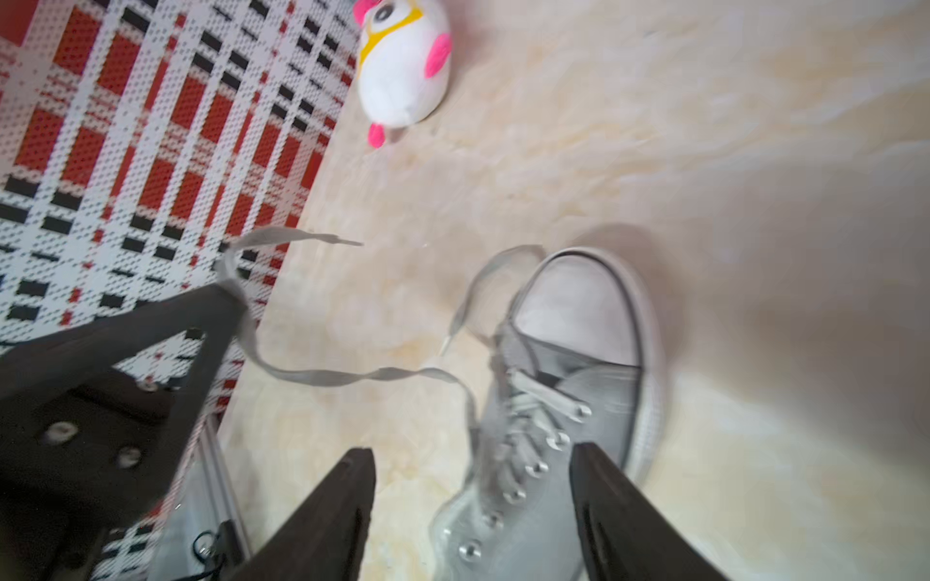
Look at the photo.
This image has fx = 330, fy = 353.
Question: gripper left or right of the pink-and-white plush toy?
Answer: right

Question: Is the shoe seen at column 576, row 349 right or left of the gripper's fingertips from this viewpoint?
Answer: right

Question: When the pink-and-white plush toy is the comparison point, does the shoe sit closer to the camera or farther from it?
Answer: closer

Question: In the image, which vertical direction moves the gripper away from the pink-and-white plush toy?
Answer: down

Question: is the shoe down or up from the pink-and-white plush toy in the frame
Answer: down

